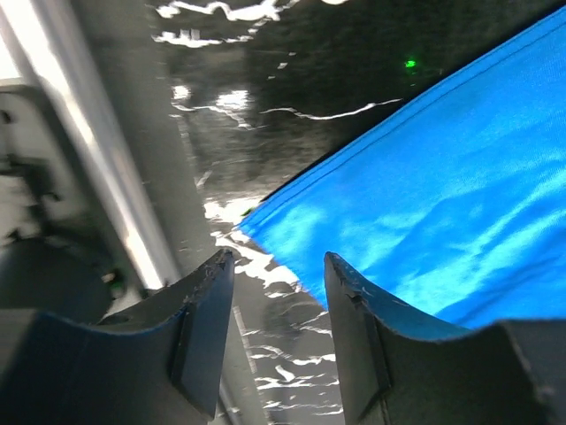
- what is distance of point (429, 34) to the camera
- 12.0 cm.
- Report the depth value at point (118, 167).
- 16.8 cm.
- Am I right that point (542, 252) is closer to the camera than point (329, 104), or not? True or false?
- False.
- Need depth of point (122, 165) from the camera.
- 16.8 cm.
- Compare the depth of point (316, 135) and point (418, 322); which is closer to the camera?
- Point (418, 322).
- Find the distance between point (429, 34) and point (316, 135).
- 5.5 cm.
